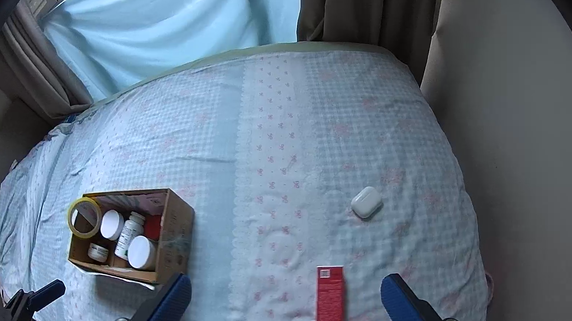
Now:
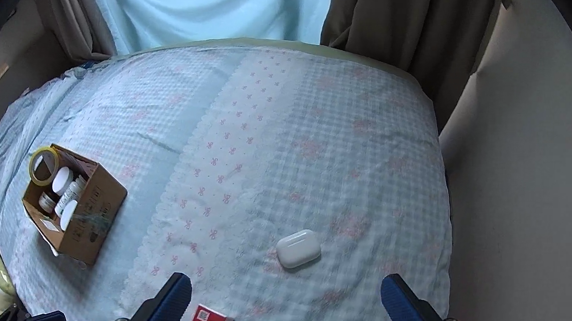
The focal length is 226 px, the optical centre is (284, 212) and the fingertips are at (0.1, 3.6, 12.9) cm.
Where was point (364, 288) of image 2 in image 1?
[419, 215]
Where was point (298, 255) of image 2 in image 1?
[369, 206]
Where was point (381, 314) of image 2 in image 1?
[436, 229]
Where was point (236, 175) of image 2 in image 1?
[294, 165]
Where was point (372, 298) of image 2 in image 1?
[426, 220]
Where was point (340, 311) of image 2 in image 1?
[410, 236]
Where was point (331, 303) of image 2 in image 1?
[403, 232]
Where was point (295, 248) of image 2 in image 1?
[366, 201]
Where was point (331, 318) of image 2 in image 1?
[407, 243]
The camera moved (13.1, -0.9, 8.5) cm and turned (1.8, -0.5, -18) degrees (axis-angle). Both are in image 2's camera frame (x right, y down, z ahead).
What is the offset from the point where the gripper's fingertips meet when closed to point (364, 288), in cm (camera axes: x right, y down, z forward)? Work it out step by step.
Same point in image 1: (419, 215)
Lens distortion: too large to triangulate
Estimated depth: about 28.3 cm
Right of the camera: about 11.0 cm
Down from the camera: about 10.5 cm
From the fingertips = (right, down, depth) - fingertips = (11.0, 10.5, 28.3) - (0.1, 3.6, 12.9) = (10.9, 6.9, 15.4) cm
Between the fingers? no
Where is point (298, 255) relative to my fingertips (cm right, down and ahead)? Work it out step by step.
Same point in image 1: (369, 206)
Lens distortion: too large to triangulate
Estimated depth: about 29.5 cm
Right of the camera = (x - centre x) * depth / focal length = (298 - 284) * 29.5 / 226 = 1.8 cm
Down from the camera = (y - centre y) * depth / focal length = (255 - 212) * 29.5 / 226 = 5.6 cm
From the fingertips = (right, down, depth) - fingertips = (1.8, 5.6, 29.5) - (0.1, 3.6, 12.9) = (1.7, 2.0, 16.6) cm
Between the fingers? no
